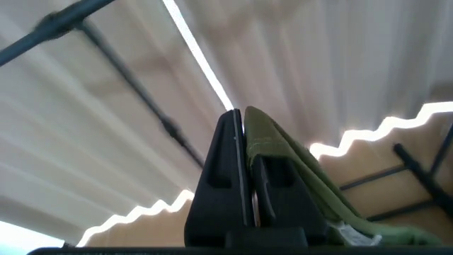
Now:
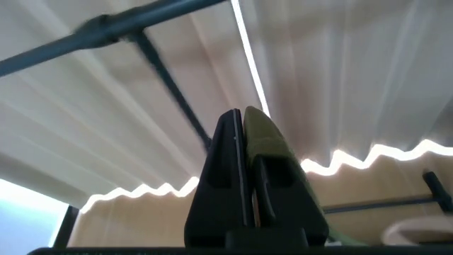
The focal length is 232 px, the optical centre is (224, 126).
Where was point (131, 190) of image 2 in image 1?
[126, 215]
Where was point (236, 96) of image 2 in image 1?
[200, 96]
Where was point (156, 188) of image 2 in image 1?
[150, 206]
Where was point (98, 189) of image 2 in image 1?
[93, 220]
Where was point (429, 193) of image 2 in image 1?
[399, 163]
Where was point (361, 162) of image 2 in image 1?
[336, 147]
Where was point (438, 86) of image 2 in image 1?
[373, 61]
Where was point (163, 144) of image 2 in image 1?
[146, 156]
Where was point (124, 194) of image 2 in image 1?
[119, 221]
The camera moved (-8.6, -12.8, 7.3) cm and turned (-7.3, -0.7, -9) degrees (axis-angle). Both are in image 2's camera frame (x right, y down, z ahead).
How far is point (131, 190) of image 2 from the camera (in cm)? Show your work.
In image 1: (126, 215)
Lens distortion: small
With the camera's turn undone = (126, 215) rotated by (7.3, 0.7, 9) degrees = (123, 167)
Disparity in y = 167 - 190 = -23 px
Pixels from centre = 167 - 126 = 41 px
Depth = (focal length * move down - pixels from centre * move ahead) / disparity = (232 * (-12.8) - 41 * 7.3) / (-23) = (-2969.6 - 299.3) / (-23) = -3268.9 / (-23) = 142.1 cm
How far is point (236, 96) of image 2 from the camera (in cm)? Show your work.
In image 1: (200, 96)
Lens distortion: small
With the camera's turn undone = (200, 96) rotated by (7.3, 0.7, 9) degrees = (210, 62)
Disparity in y = 62 - 96 = -34 px
Pixels from centre = 62 - 126 = -64 px
Depth = (focal length * move down - pixels from centre * move ahead) / disparity = (232 * (-12.8) - (-64) * 7.3) / (-34) = (-2969.6 - (-467.2)) / (-34) = -2502.4 / (-34) = 73.6 cm
